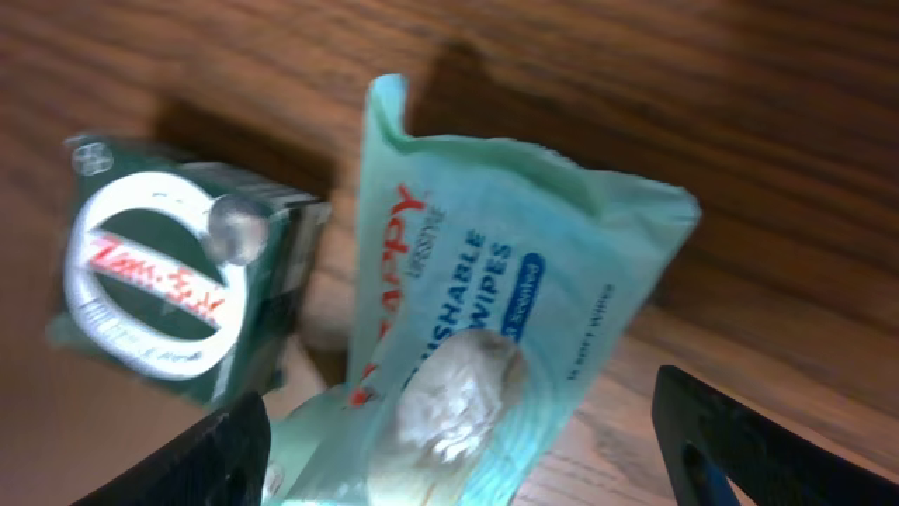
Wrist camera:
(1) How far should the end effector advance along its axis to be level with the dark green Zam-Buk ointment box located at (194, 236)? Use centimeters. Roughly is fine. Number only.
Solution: 3
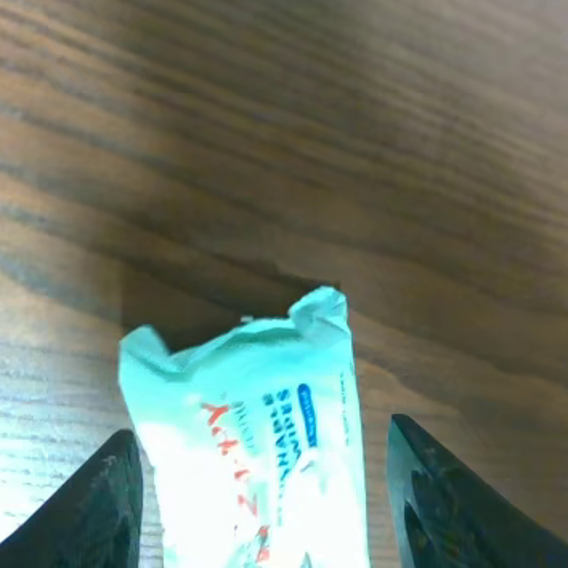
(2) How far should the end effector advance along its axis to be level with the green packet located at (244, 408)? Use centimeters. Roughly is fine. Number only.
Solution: 4
